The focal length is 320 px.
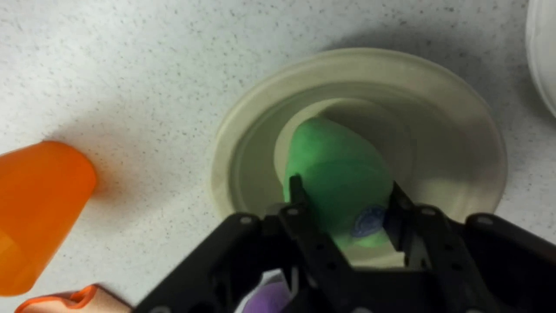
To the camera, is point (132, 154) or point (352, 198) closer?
point (352, 198)

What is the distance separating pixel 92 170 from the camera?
0.776 feet

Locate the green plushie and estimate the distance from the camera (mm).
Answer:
(332, 150), 151 mm

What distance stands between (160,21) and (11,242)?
14.0 cm

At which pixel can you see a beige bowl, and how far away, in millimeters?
[467,113], 144 millimeters

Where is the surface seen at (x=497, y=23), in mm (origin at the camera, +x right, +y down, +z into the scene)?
(107, -66, 156)

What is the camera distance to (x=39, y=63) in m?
0.199

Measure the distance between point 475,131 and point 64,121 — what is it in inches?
9.83

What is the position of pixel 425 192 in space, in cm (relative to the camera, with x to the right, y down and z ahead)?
(9.1, 2.2, 20.1)

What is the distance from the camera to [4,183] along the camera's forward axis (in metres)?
0.178

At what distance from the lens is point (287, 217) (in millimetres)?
123

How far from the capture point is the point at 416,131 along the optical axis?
0.185m

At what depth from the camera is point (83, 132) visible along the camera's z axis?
0.729ft

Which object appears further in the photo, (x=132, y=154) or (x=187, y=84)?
(x=132, y=154)

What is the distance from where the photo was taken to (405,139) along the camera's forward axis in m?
0.191

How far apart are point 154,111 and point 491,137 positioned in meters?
0.190

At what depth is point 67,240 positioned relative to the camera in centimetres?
28.8

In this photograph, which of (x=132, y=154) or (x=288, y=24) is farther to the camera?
(x=132, y=154)

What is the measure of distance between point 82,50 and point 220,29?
3.44 inches
